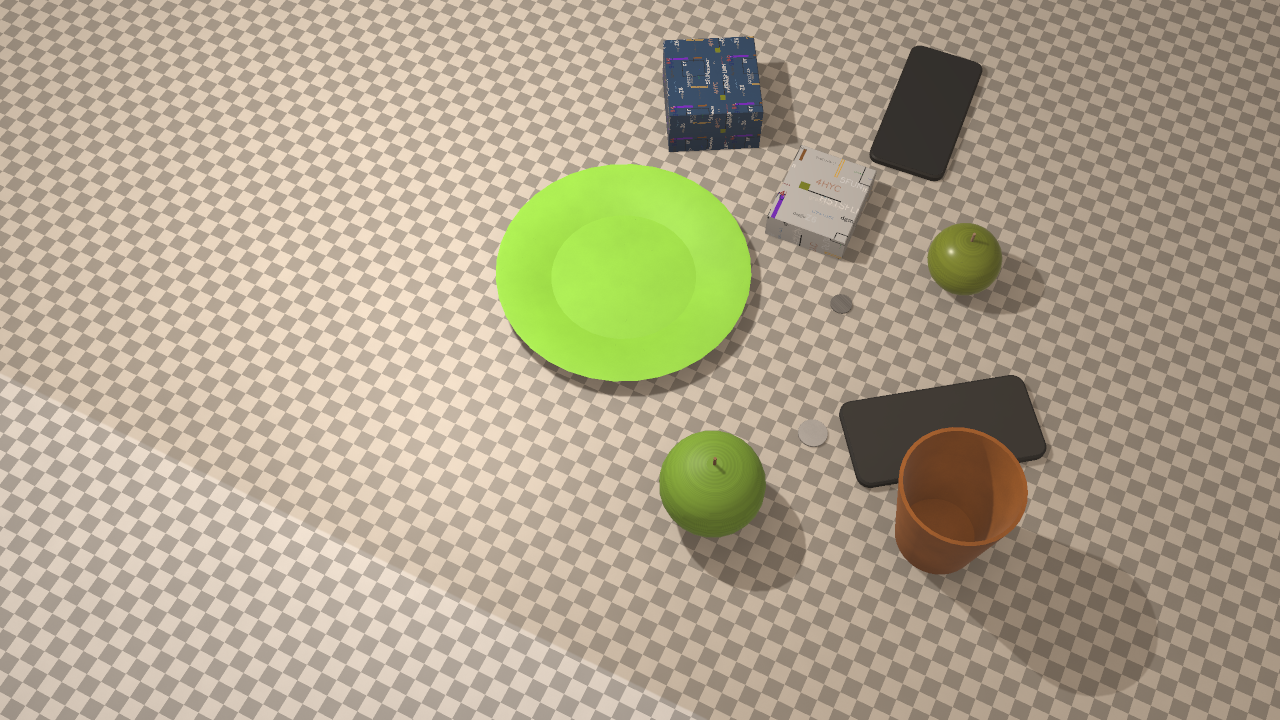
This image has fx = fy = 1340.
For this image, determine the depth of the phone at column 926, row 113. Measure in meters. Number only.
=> 1.231
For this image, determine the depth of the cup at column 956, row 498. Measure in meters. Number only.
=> 1.047
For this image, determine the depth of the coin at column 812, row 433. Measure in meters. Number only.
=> 1.085
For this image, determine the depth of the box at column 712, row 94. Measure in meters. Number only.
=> 1.185
